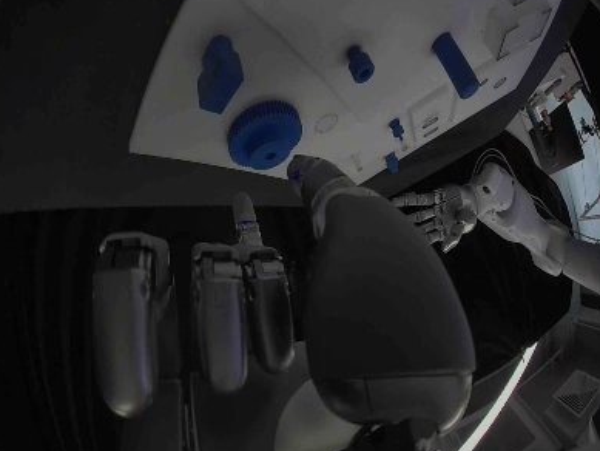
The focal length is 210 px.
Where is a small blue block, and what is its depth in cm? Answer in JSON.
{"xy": [222, 76], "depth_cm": 7.7}
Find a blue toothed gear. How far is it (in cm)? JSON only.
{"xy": [262, 135], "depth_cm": 14.4}
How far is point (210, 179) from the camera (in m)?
0.203
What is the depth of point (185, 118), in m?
0.119
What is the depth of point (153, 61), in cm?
8.1
